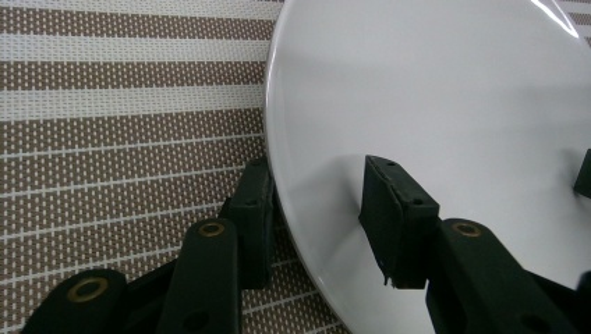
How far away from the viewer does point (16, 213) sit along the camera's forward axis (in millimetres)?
92

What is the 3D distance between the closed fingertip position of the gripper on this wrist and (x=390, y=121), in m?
0.040

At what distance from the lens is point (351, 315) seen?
0.293 ft

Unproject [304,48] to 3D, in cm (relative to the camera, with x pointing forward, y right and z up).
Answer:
(10.4, 0.3, 4.1)

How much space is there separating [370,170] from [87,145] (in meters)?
0.095

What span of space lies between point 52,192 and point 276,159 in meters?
0.073

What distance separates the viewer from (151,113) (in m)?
0.113

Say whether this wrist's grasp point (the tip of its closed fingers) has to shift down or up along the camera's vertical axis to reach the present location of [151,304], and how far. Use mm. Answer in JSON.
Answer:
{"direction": "down", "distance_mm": 22}

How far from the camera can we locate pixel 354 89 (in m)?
0.115

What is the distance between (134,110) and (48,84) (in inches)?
1.14

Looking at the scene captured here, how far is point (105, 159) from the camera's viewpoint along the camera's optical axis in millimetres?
104

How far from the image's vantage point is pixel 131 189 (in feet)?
0.340

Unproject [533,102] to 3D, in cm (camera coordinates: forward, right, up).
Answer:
(16.3, 12.9, 3.5)

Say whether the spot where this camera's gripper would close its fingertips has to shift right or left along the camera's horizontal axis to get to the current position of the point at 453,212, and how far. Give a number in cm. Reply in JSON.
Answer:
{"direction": "right", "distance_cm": 5.6}

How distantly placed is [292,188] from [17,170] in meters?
0.087

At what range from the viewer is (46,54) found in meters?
0.108

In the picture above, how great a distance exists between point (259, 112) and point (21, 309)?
0.325 feet

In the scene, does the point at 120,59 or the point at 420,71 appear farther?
the point at 420,71

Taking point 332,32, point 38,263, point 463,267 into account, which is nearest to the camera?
point 463,267

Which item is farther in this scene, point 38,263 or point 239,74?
point 239,74

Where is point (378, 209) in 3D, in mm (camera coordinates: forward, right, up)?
(87, 24, -12)

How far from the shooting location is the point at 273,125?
95 millimetres

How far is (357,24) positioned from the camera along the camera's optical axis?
0.121m

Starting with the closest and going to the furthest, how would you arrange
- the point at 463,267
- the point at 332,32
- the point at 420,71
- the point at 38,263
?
the point at 463,267 → the point at 38,263 → the point at 332,32 → the point at 420,71

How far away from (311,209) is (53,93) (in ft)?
0.321

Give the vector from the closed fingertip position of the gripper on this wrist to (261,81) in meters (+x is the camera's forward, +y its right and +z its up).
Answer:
(0.018, -0.025, 0.045)
